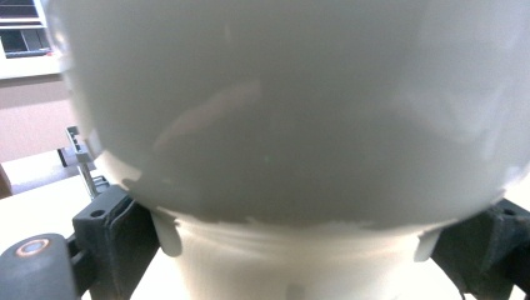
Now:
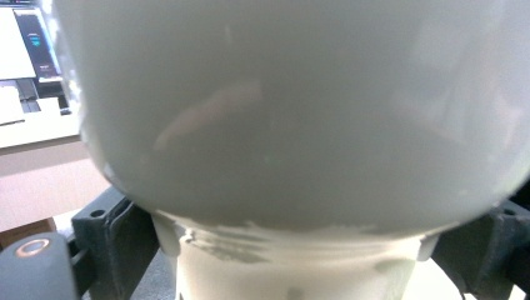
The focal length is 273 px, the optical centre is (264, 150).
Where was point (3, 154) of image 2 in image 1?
out of view
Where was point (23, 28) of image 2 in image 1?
out of view
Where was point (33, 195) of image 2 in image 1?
out of view
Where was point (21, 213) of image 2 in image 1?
out of view
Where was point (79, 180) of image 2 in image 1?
[33, 125]
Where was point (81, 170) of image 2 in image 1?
[35, 115]
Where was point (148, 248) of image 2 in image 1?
on the gripper
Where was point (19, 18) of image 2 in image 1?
out of view
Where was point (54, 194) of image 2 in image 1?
[6, 138]
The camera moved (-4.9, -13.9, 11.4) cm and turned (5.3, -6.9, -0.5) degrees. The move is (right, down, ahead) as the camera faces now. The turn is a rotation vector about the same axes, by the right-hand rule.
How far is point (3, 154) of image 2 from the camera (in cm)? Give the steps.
Same point in image 1: out of view, so can't triangulate
Depth ~ 105.0 cm
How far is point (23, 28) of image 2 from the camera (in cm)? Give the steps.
Same point in image 1: out of view, so can't triangulate
Depth ~ 128.8 cm
